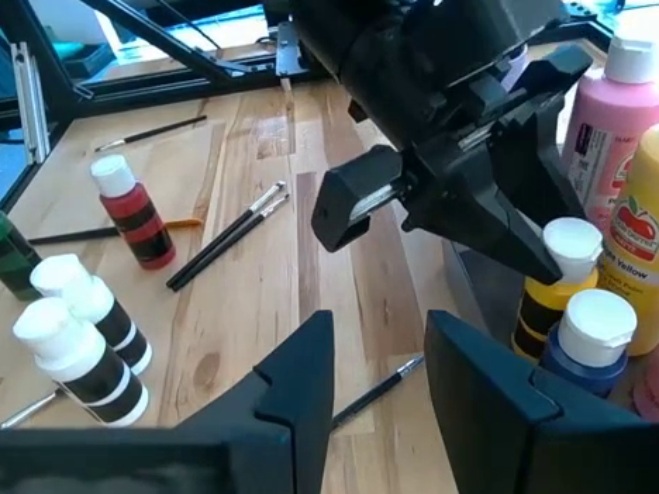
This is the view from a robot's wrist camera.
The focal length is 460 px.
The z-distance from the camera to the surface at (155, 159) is 528 millimeters.
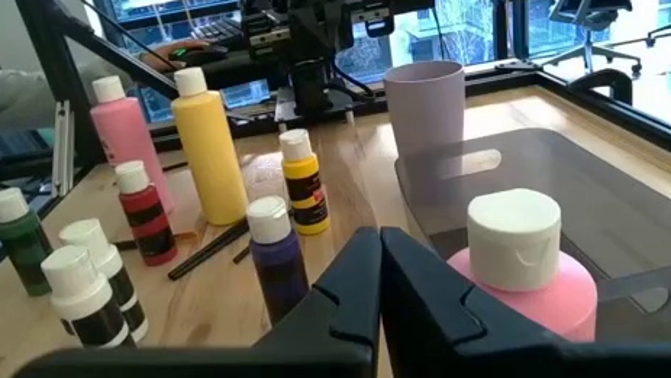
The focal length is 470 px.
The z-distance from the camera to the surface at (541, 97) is 695 millimeters.
